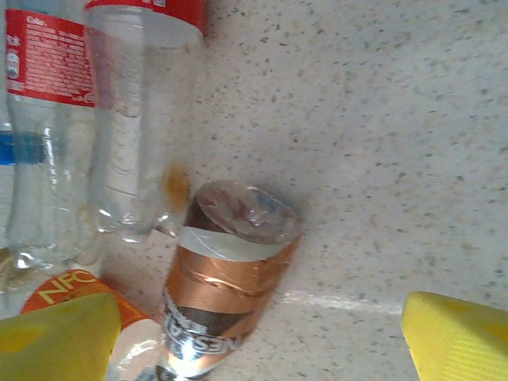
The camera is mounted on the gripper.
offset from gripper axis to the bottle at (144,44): Left 5.6 cm, then up 7.1 cm.
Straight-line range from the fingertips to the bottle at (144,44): 13.4 cm.
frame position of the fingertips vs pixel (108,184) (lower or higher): Lower.
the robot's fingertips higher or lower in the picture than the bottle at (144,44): Lower.
